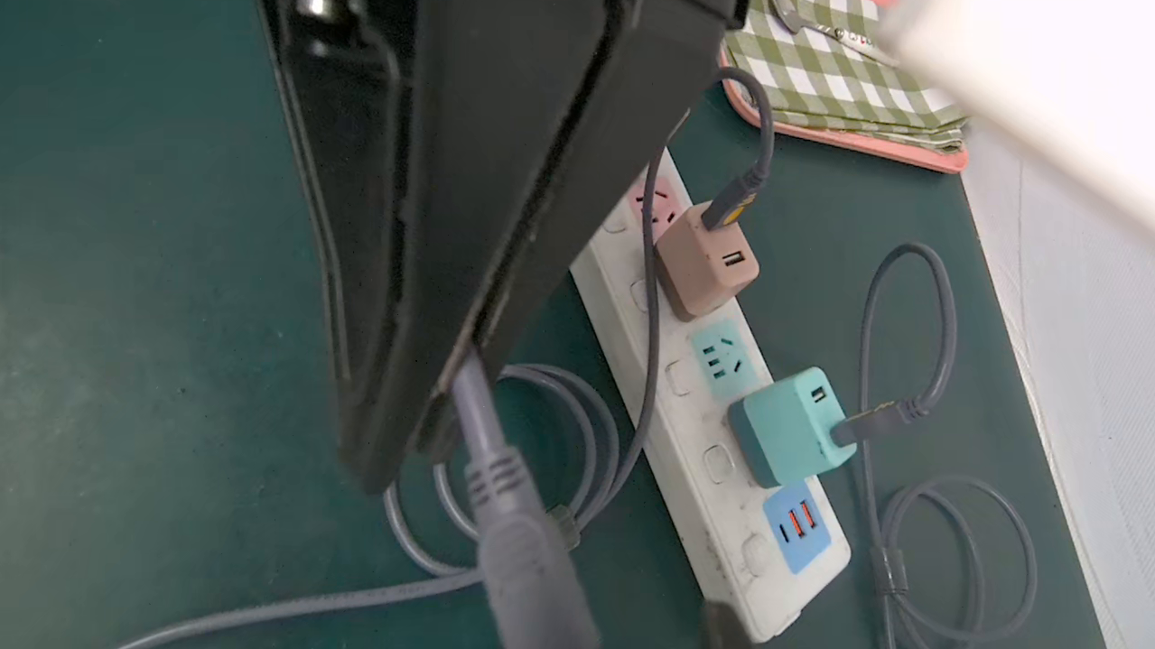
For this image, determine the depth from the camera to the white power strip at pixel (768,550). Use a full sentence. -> The estimated depth of the white power strip at pixel (768,550) from the camera is 29.3 centimeters.
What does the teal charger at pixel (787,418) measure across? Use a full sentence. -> The teal charger at pixel (787,418) is approximately 4.9 centimeters in width.
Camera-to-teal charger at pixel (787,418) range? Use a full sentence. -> The camera sees the teal charger at pixel (787,418) at a depth of 27.6 centimeters.
